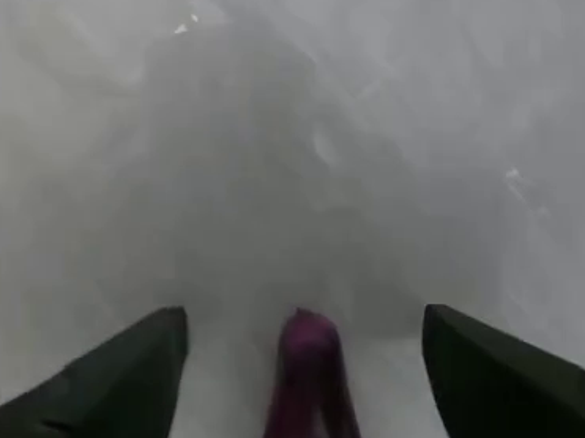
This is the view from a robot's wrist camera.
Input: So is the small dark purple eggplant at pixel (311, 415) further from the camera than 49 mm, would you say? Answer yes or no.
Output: Yes.
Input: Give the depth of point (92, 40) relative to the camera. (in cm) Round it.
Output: 9 cm.
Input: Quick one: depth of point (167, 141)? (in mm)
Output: 94 mm.
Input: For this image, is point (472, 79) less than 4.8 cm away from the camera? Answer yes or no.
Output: No.
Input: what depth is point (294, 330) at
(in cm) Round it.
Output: 10 cm.
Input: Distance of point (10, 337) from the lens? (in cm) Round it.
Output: 10 cm.
